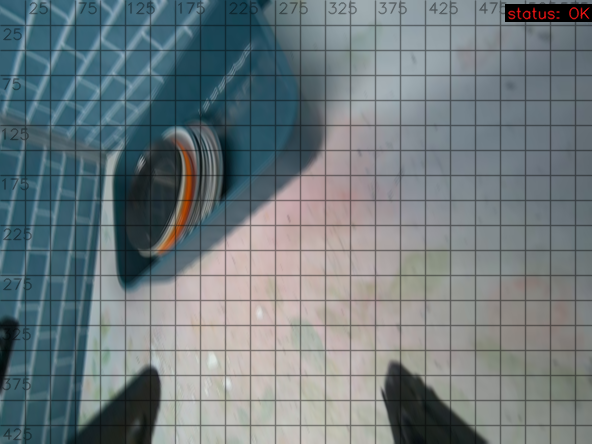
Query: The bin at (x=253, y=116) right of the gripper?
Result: no
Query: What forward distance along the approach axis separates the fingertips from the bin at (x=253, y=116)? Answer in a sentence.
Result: Along where the gripper points, the separation between its tips and the bin at (x=253, y=116) is 12.4 in.
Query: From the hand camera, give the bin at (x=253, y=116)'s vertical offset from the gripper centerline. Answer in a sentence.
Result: In the gripper frame, the bin at (x=253, y=116)'s up/down displacement from the approach line is 2.6 in up.
